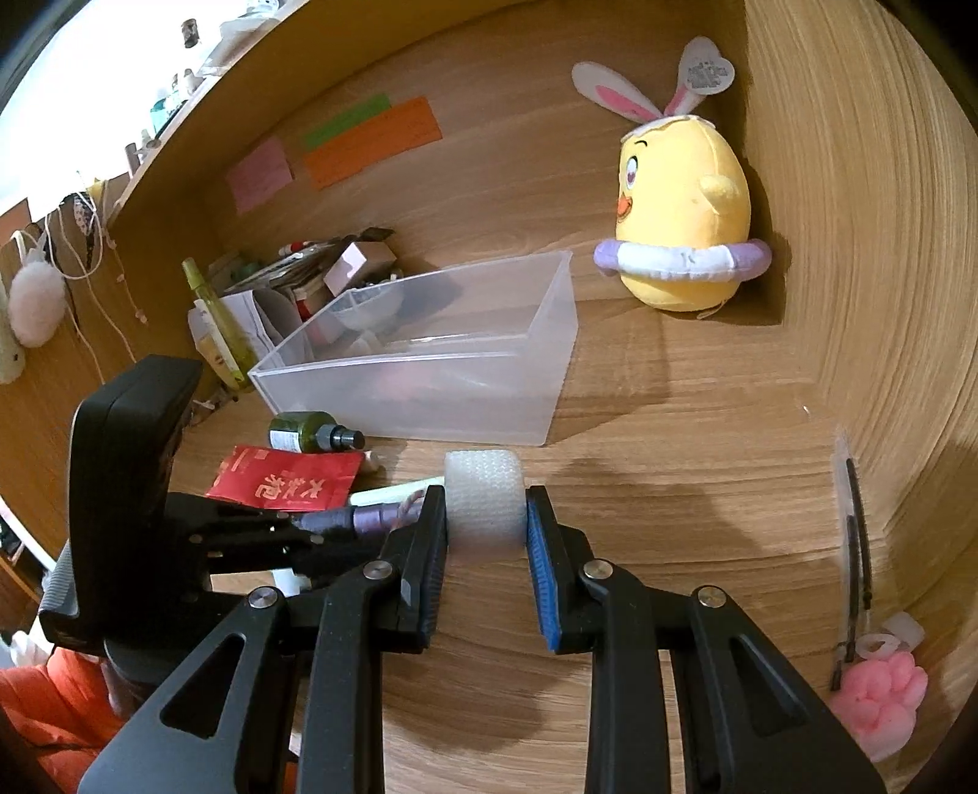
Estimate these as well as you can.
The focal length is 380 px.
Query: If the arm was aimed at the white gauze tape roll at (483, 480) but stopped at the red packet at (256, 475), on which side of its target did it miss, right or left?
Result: Left
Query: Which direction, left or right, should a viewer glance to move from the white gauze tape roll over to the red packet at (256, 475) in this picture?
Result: Left
